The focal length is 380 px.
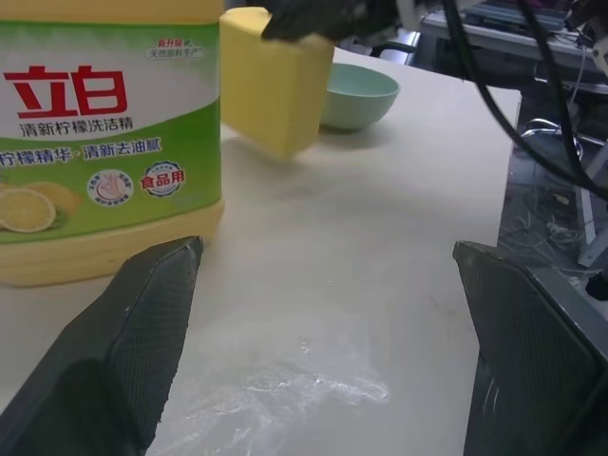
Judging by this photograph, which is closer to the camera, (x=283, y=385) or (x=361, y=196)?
(x=283, y=385)

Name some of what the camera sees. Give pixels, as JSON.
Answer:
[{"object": "bowl", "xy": [360, 93]}]

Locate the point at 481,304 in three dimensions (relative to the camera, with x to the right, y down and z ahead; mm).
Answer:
(42, 18, 88)

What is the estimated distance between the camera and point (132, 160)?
0.652 feet

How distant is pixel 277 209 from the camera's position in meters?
0.32

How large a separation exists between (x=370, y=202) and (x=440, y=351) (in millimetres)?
155

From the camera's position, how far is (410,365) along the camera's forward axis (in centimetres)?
21.3

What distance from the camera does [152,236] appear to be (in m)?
0.24

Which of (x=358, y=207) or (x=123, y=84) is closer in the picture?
(x=123, y=84)

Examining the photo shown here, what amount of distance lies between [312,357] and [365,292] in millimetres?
63

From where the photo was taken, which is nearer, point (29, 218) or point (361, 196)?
point (29, 218)

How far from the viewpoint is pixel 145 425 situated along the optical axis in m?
0.07

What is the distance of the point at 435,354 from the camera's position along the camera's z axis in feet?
0.72

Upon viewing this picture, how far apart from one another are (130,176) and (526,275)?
194 millimetres

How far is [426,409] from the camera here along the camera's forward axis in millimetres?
193

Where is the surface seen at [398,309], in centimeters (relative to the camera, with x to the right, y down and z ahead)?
(6.2, 5.3, 24.5)

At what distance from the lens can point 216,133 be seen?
0.695 ft

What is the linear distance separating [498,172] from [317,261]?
10.39 inches
